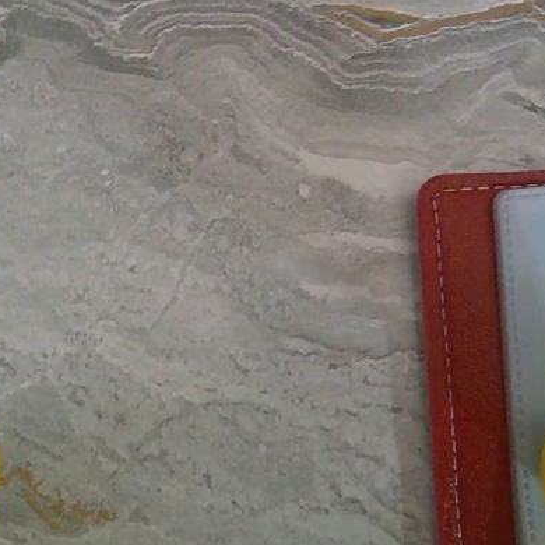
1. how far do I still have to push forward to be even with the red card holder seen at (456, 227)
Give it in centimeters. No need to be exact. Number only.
3
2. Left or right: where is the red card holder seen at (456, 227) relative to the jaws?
right
